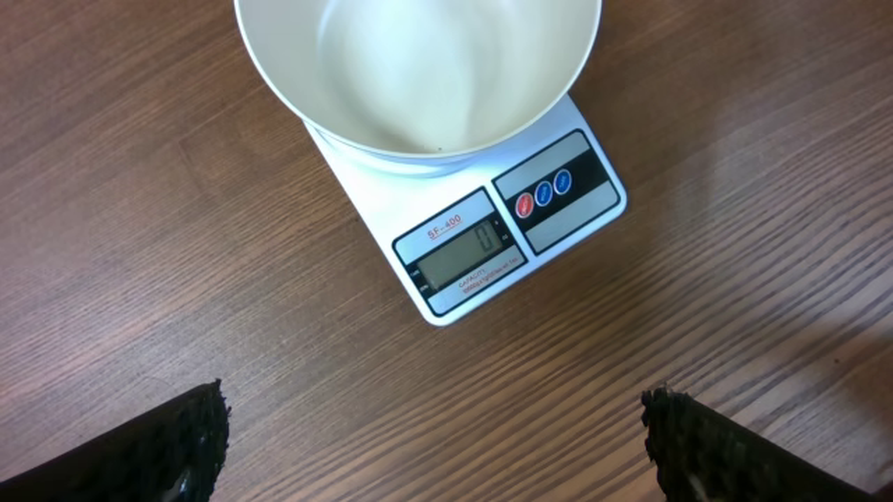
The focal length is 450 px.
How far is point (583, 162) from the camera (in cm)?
28.7
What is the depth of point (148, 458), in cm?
7.1
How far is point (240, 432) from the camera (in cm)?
28.3
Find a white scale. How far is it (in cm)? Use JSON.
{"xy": [472, 225], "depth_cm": 28.0}
